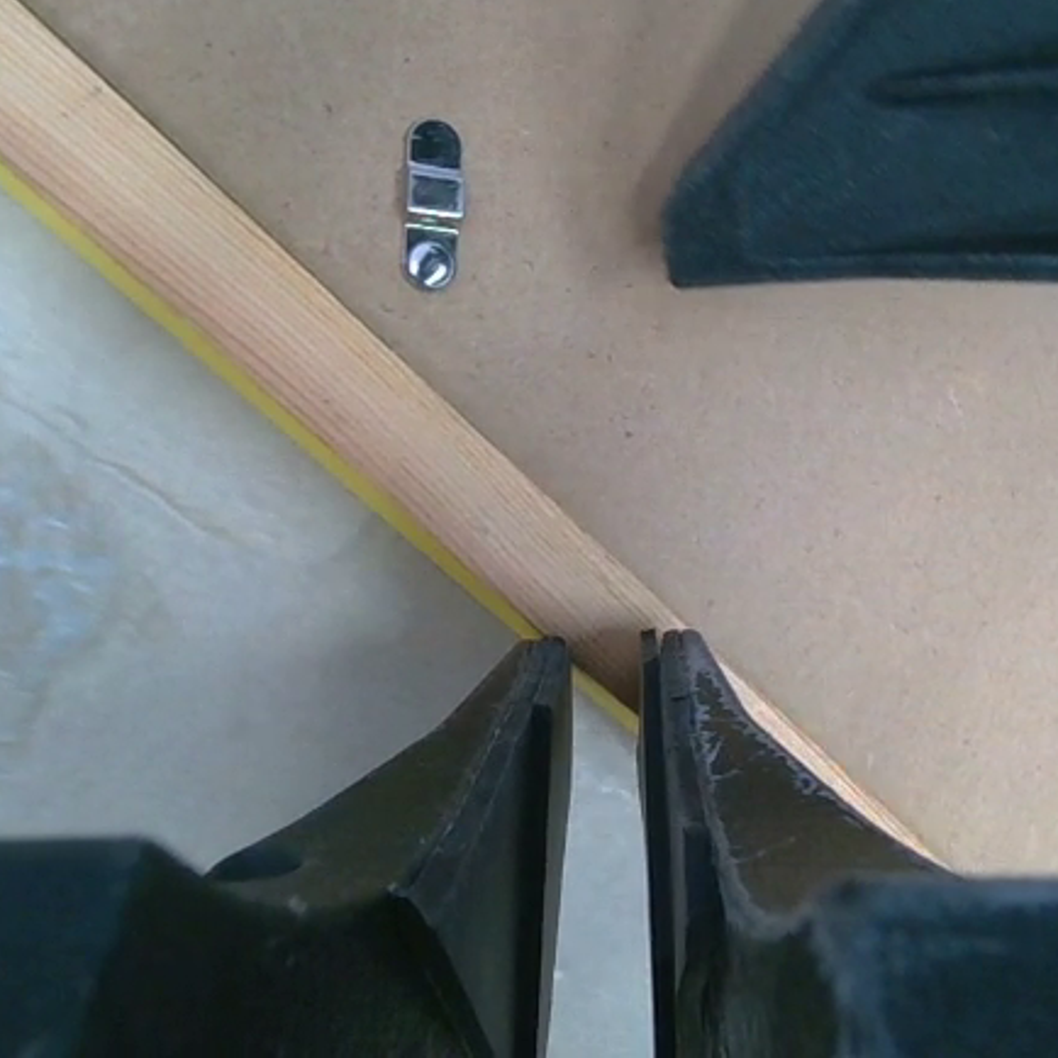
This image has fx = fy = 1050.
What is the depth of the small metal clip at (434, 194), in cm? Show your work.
Physical size ≈ 2.3 cm
Endpoints: (432, 289), (436, 120)
Size in pixels = sqrt((436 - 432)^2 + (289 - 120)^2) = 169 px
Distance from the camera = focal length * physical size / size in pixels = 1050 * 2.3 / 169 = 14.3 cm
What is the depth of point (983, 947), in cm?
3.1
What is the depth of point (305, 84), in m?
0.138
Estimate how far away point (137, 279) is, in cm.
12.9
